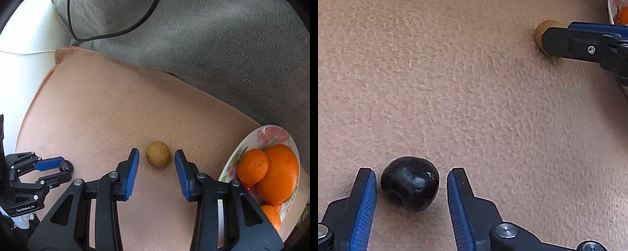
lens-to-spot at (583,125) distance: 20.8 centimetres
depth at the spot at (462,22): 17.0 centimetres
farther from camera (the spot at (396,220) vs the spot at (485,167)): The spot at (485,167)
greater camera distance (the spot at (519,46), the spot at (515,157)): The spot at (519,46)
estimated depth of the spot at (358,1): 13.7 centimetres
